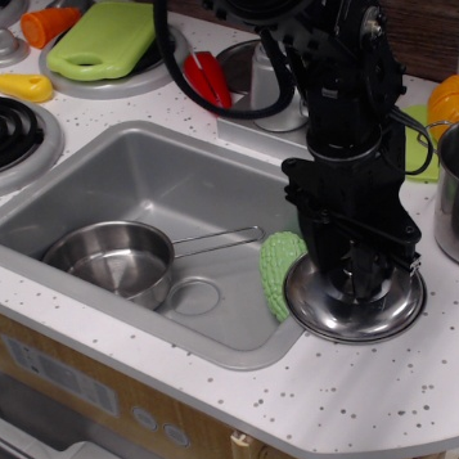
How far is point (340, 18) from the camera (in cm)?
32.6
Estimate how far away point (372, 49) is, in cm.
35.6
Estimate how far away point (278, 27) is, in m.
0.32
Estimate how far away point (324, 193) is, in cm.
44.2
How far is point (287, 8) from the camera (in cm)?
28.7
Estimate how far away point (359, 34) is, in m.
0.35
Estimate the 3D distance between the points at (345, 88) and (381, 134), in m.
0.04
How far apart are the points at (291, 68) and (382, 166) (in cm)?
7.8
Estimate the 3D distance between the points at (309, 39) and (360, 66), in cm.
6.6
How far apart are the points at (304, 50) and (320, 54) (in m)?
0.008
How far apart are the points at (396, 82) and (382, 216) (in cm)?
7.3
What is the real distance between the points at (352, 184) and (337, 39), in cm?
10.1
